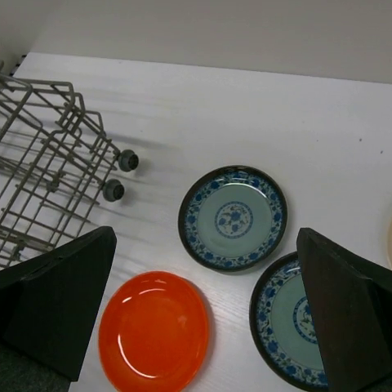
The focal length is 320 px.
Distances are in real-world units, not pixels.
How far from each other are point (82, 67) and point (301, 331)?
65.7 cm

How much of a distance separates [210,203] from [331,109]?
0.746 feet

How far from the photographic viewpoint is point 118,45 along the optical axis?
0.619 m

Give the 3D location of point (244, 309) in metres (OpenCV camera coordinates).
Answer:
(0.060, 0.139, 0.392)

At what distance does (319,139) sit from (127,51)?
408 millimetres

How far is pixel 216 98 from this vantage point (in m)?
0.540

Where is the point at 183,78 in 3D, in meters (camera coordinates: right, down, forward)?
(-0.023, -0.215, 0.583)

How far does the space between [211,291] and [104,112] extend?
15.72 inches

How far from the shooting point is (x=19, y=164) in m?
0.604

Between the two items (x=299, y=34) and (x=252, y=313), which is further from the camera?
(x=299, y=34)

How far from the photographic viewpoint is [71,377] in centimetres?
11.1

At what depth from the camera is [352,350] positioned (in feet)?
0.286

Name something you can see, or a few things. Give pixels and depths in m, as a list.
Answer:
- blue-green plates (234,217): 0.441 m
- orange plate (154,331): 0.415 m

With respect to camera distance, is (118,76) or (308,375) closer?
(308,375)

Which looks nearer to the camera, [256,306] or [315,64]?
[256,306]

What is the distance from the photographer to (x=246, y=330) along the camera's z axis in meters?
0.382

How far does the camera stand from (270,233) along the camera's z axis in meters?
0.413

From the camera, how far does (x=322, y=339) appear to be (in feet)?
0.369
